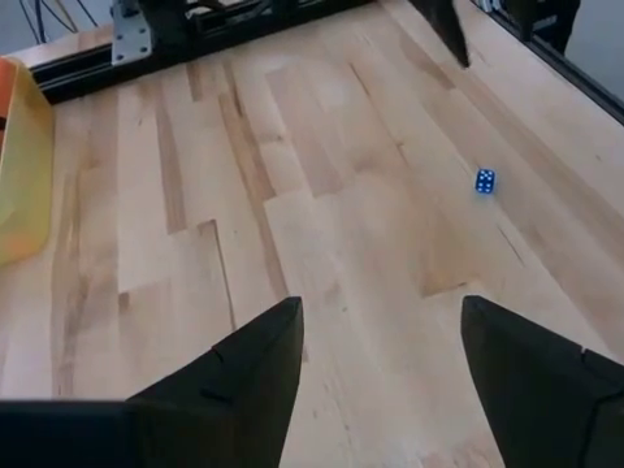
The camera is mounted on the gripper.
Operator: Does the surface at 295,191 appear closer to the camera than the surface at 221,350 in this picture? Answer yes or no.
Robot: No.
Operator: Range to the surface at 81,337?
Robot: Approximately 33.1cm.
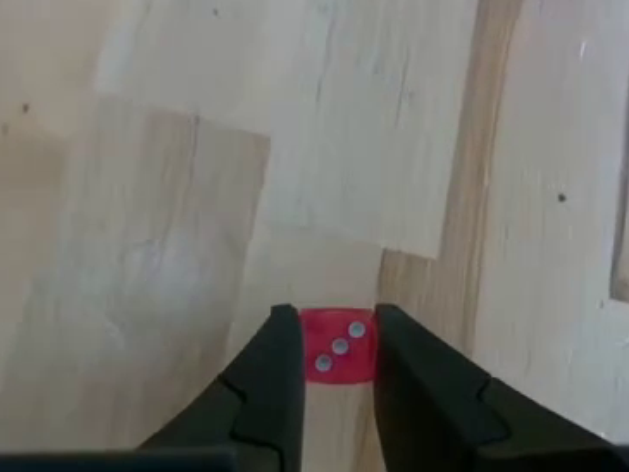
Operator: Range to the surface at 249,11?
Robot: Approximately 13.7cm.
